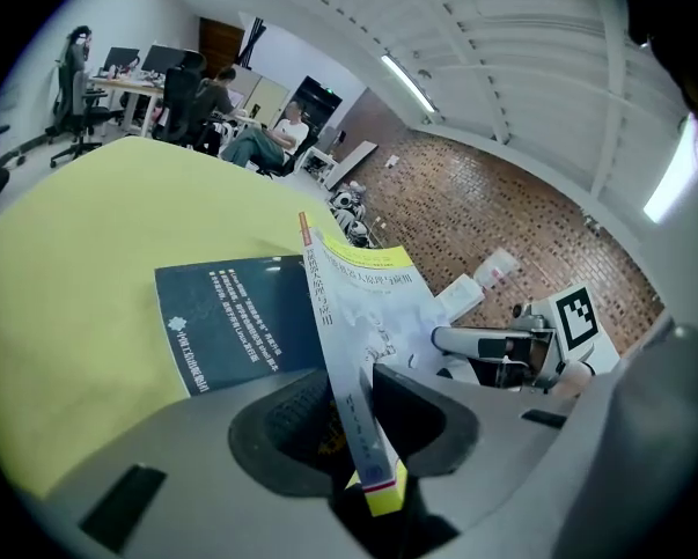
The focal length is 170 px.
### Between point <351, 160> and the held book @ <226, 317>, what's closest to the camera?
The held book @ <226, 317>

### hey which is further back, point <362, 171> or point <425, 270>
Point <362, 171>

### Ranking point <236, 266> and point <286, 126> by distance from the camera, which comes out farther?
Point <286, 126>

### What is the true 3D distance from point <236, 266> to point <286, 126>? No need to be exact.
2.4 m

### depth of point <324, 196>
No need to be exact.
3.6 m

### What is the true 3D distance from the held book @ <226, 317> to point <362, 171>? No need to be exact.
4.9 m

